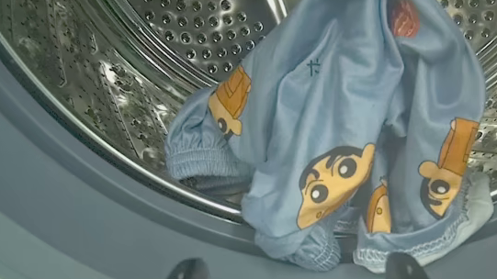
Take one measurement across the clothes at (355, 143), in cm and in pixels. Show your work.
True span ≈ 11.4 cm
Opposite edges: (254, 238), (467, 41)
Span in the image = √((467 − 254)² + (238 − 41)²) = 290 px
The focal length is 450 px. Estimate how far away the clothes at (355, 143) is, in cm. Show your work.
Depth = focal length × true span ÷ span in the image = 450 × 11.4 ÷ 290 = 17.7 cm
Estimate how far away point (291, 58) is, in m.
0.182
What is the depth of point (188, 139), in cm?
23.5
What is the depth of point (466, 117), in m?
0.180
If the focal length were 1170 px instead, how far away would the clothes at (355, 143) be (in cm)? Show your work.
Depth = focal length × true span ÷ span in the image = 1170 × 11.4 ÷ 290 = 46.0 cm
